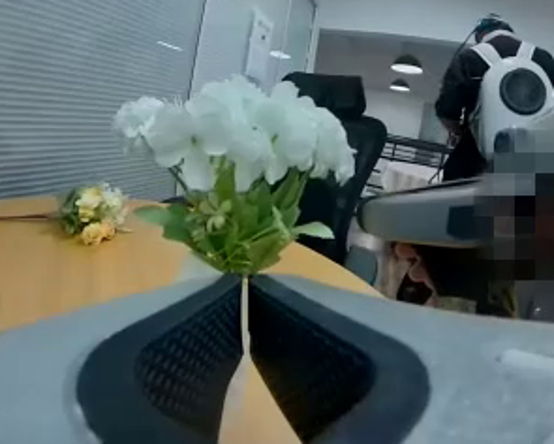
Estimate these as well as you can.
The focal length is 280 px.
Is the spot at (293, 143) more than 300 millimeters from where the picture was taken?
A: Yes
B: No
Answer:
B
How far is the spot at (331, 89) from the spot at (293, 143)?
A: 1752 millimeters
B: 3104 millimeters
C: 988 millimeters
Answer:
C
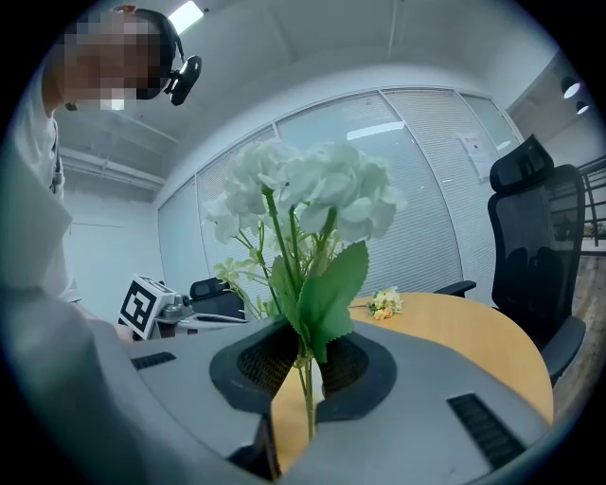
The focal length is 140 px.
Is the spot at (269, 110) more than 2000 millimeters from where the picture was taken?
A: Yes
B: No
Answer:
B
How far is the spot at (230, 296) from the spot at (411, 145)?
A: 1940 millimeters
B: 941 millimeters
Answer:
A
